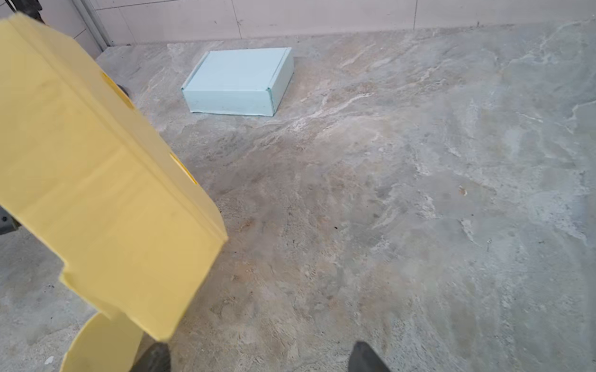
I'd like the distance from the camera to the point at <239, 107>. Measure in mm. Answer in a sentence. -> The estimated depth of the point at <239, 107> from the camera is 476 mm.
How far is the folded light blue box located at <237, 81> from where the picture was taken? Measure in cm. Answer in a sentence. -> The z-distance from the camera to the folded light blue box located at <237, 81> is 46.6 cm.
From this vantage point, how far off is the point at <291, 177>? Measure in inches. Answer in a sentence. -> In this image, the depth of the point at <291, 177> is roughly 15.5 in.
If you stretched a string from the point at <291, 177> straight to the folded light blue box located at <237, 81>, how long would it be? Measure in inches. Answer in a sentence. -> In the real scene, the point at <291, 177> and the folded light blue box located at <237, 81> are separated by 6.9 in, point to point.
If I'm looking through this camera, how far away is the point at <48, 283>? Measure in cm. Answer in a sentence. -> The camera sees the point at <48, 283> at a depth of 34.8 cm.
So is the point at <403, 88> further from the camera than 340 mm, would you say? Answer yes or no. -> Yes
